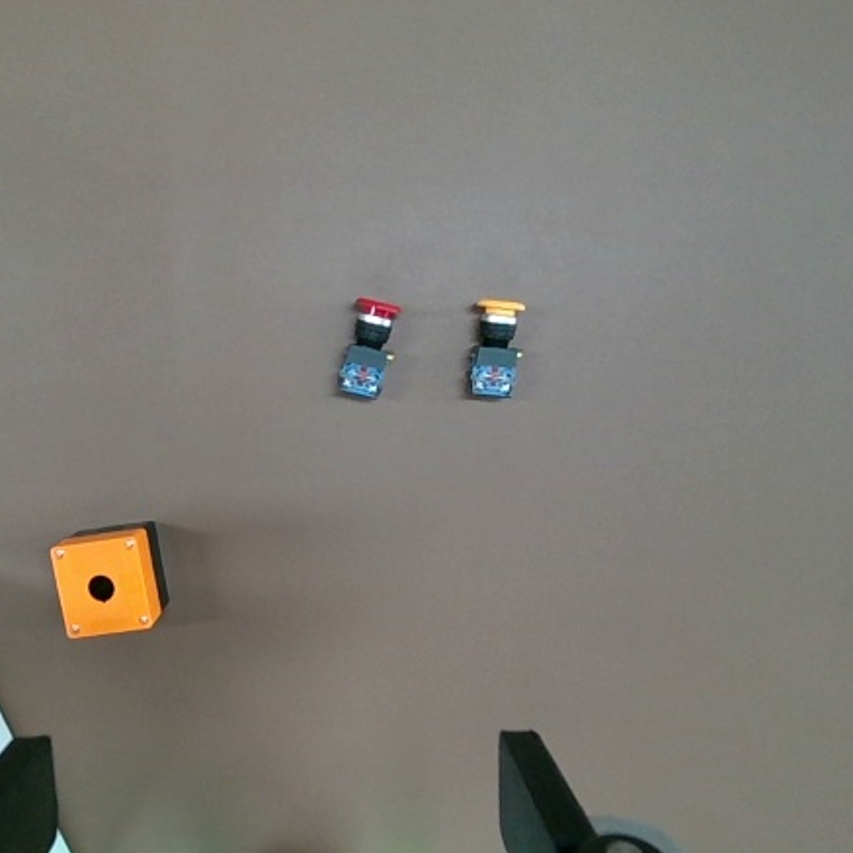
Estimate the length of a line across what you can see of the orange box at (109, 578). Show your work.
Physical span ≈ 8.2 cm
Endpoints: (101, 530), (118, 630)
Span in the image = √((118 - 101)² + (630 - 530)²) = 101 px
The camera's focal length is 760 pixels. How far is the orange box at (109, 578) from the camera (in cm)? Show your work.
Depth = focal length × physical span / span in the image = 760 × 8.2 / 101 = 61.7 cm
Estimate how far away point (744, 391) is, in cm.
63.2
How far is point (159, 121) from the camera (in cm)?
61.5
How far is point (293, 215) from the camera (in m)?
0.622
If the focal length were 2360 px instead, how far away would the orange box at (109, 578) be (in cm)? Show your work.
Depth = focal length × physical span / span in the image = 2360 × 8.2 / 101 = 191.6 cm
